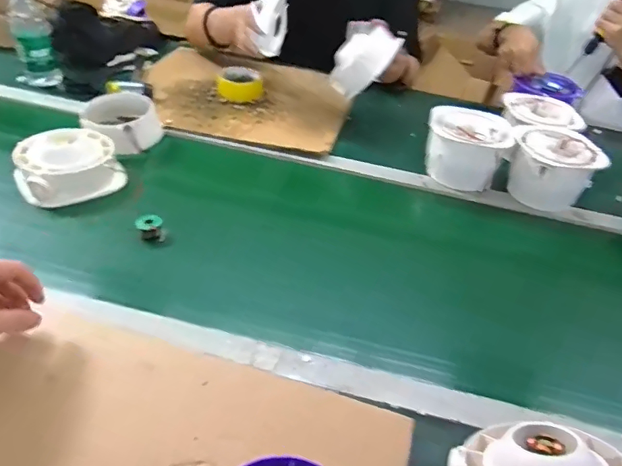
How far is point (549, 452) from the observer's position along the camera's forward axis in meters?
0.369

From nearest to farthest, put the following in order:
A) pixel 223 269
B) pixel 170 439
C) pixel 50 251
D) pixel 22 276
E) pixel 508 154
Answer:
pixel 170 439 < pixel 22 276 < pixel 50 251 < pixel 508 154 < pixel 223 269

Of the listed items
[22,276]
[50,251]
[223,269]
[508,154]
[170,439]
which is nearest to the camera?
[170,439]

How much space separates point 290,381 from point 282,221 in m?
0.478

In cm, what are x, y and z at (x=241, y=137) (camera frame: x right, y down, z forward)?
(-12.6, -17.4, 90.8)

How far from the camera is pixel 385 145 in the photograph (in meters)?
0.958

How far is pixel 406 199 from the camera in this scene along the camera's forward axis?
0.924 metres

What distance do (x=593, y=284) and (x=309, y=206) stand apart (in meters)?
0.506

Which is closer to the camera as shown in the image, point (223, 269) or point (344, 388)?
point (344, 388)

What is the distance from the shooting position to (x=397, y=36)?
3.092 feet

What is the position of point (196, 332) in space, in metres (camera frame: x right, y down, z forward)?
(-0.126, 0.110, 0.553)

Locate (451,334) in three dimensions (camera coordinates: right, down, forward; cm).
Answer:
(24.1, 17.4, 83.2)

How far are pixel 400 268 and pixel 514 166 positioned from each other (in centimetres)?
27.2

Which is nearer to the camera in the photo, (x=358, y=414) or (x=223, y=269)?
(x=358, y=414)

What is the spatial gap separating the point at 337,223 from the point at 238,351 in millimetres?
456

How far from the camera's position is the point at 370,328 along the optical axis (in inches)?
35.61

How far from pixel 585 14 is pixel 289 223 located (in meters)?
0.887

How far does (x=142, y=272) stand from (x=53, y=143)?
0.804ft

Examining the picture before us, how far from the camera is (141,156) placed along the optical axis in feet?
2.804

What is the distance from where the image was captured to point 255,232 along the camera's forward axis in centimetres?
95.1

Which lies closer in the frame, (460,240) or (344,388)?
(344,388)

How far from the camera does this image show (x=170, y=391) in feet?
1.592

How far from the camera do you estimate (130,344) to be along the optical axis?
52.9cm
